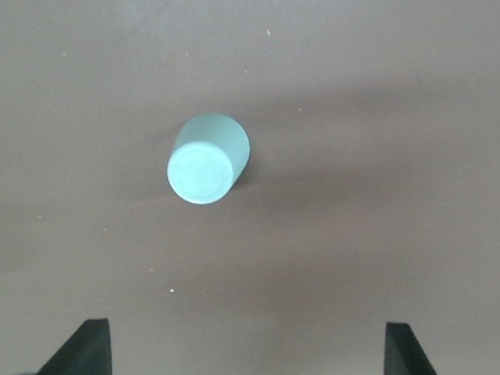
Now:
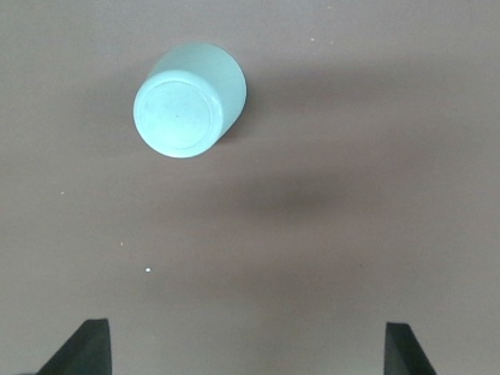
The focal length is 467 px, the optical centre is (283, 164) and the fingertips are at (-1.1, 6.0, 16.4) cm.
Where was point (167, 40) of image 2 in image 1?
[189, 111]
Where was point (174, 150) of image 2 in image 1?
[198, 199]
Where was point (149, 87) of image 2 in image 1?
[179, 153]
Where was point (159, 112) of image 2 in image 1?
[186, 171]
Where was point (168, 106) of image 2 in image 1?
[193, 167]
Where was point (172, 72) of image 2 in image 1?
[195, 143]
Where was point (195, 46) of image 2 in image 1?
[210, 117]
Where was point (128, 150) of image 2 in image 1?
[160, 195]
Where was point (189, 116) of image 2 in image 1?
[208, 174]
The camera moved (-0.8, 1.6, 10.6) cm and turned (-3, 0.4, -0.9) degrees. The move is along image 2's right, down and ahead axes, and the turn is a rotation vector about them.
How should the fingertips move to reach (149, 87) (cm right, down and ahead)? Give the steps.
Match in image 1: (179, 153)
Lens distortion: small
Corrected for the turn = (179, 153) rotated by (3, -0.4, 0.9) degrees = (176, 127)
Parallax in y = 127 - 87 = 40 px
Pixels from centre = 127 - 164 = -37 px
Depth = (focal length × move down - pixels from centre × move ahead) / parallax = (467 × 1.6 - (-37) × 10.6) / 40 = (747.2 - (-392.2)) / 40 = 1139.4 / 40 = 28.5 cm
Right of the camera = (x - centre x) × depth / focal length = (149 - 283) × 28.5 / 467 = -8.2 cm
Down from the camera = (y - centre y) × depth / focal length = (87 - 164) × 28.5 / 467 = -4.7 cm
Offset = (right, down, depth) - fingertips = (-8.2, -4.7, 28.5) - (-1.1, 6.0, 16.4) = (-7.1, -10.7, 12.1) cm
Would closing now pinch that exact spot? no
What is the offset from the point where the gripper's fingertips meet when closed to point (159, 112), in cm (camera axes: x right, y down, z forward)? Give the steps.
Match in image 1: (186, 171)
Lens distortion: small
Corrected for the turn = (186, 171) rotated by (3, -0.4, 0.9) degrees = (183, 145)
Parallax in y = 145 - 112 = 33 px
Pixels from centre = 145 - 164 = -19 px
Depth = (focal length × move down - pixels from centre × move ahead) / parallax = (467 × 1.6 - (-19) × 10.6) / 33 = (747.2 - (-201.4)) / 33 = 948.6 / 33 = 28.7 cm
Right of the camera = (x - centre x) × depth / focal length = (159 - 283) × 28.7 / 467 = -7.6 cm
Down from the camera = (y - centre y) × depth / focal length = (112 - 164) × 28.7 / 467 = -3.2 cm
Offset = (right, down, depth) - fingertips = (-7.6, -3.2, 28.7) - (-1.1, 6.0, 16.4) = (-6.5, -9.2, 12.3) cm
Would closing now pinch that exact spot? no
